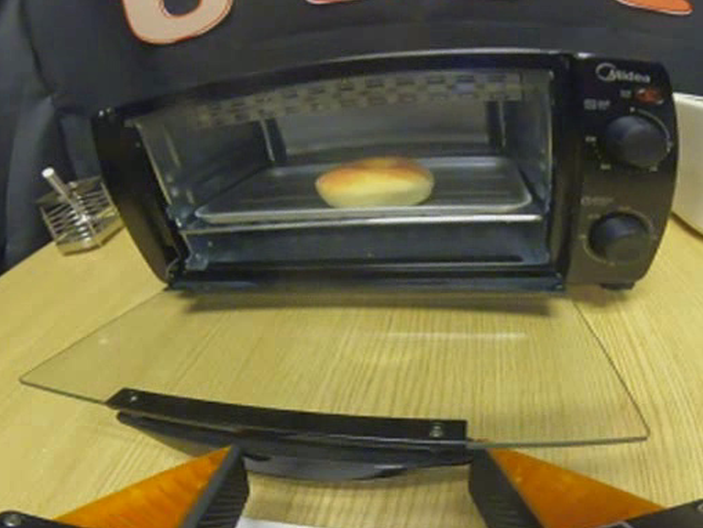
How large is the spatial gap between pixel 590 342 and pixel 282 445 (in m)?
0.214

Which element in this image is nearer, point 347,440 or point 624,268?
point 347,440

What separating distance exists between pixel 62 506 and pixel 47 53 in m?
1.141

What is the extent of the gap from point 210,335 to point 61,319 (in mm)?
204

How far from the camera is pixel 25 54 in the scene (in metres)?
0.780

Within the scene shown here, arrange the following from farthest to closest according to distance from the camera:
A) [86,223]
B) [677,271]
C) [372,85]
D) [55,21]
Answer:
[55,21] > [86,223] > [677,271] > [372,85]

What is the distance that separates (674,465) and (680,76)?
0.823m

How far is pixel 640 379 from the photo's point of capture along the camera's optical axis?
235 millimetres

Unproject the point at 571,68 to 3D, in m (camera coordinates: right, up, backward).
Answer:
(0.119, 0.127, -0.207)

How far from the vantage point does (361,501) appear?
0.192 m

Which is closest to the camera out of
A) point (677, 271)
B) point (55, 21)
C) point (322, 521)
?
point (322, 521)

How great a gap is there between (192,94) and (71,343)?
278 mm

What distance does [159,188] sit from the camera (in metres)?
0.330

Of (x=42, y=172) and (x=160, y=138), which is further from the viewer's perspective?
(x=42, y=172)

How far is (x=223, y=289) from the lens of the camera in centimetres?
35.8

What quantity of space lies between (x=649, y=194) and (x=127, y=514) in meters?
0.313

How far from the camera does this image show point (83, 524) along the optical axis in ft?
0.269

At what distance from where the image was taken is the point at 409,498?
190 mm

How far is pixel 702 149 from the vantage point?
1.133 ft

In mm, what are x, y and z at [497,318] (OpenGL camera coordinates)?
(104, -43, -308)

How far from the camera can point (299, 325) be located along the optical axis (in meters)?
0.335

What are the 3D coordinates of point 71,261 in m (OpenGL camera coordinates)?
(-0.391, 0.012, -0.547)

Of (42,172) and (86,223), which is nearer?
(86,223)
